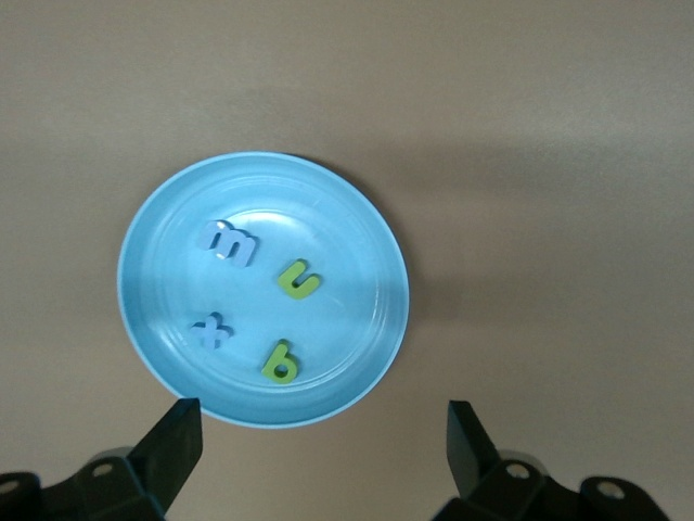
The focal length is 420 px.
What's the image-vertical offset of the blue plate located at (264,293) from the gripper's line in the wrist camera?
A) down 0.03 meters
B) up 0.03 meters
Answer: B
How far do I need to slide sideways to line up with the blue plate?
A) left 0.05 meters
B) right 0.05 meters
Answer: A
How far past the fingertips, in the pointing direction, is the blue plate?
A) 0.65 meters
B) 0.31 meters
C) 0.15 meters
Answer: C
